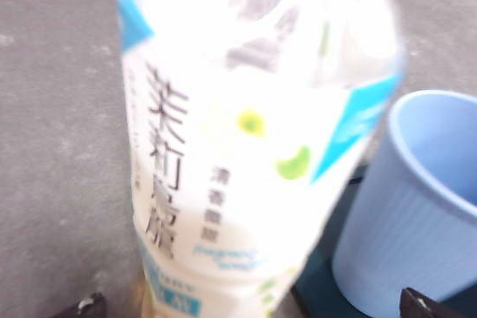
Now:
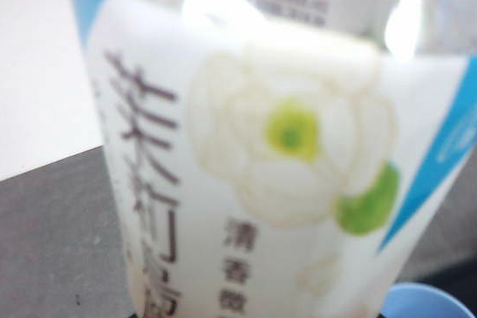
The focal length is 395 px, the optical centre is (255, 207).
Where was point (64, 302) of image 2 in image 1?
out of view
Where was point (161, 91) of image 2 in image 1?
moved
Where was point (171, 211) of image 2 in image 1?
moved
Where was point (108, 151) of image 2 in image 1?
moved
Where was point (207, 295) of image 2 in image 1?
moved
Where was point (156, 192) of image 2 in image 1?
moved
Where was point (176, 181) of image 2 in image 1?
moved
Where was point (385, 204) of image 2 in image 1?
moved
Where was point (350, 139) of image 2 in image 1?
moved
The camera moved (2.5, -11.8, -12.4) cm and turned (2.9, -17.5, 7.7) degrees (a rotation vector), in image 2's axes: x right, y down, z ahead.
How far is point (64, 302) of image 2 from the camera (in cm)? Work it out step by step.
Same point in image 1: out of view, so can't triangulate
Depth by eye ≈ 44.8 cm
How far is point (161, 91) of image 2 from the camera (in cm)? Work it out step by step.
Same point in image 1: it moved, so can't triangulate
Depth by eye ≈ 4.7 cm
